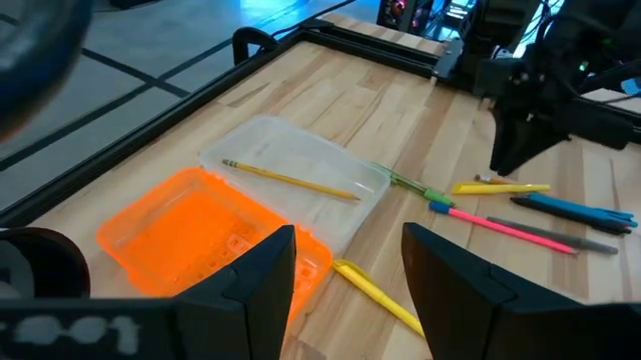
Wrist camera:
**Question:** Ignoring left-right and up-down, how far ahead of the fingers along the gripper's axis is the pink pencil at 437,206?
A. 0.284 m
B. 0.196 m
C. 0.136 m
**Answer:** A

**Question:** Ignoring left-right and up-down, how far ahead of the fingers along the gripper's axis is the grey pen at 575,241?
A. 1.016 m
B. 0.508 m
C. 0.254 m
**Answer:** C

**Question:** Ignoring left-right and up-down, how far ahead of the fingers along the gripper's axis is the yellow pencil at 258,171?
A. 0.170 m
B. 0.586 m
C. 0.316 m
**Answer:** C

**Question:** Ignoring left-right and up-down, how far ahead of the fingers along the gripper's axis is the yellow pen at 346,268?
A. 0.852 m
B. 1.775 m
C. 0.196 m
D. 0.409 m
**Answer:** C

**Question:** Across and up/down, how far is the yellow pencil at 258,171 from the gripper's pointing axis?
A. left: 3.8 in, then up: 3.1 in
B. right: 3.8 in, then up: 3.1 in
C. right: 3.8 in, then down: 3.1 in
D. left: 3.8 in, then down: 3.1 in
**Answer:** D

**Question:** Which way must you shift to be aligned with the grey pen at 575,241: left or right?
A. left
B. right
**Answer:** B

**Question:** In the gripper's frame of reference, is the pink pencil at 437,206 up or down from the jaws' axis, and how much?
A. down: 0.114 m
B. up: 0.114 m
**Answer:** A

